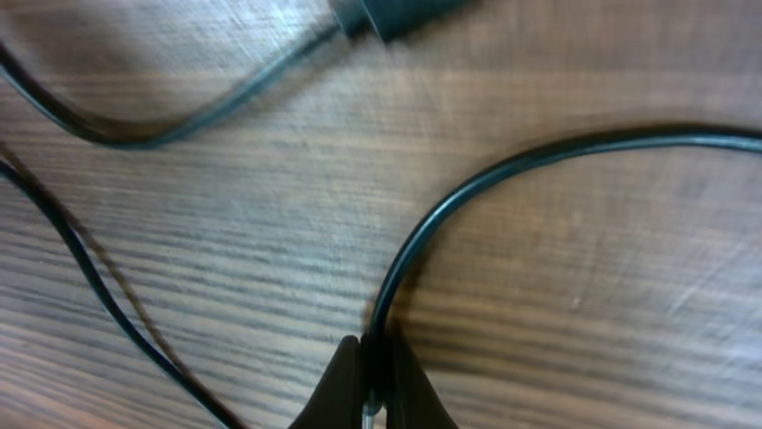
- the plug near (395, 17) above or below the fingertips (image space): above
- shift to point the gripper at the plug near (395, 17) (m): right: 0.00, up: 0.07
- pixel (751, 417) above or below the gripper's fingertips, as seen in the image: below
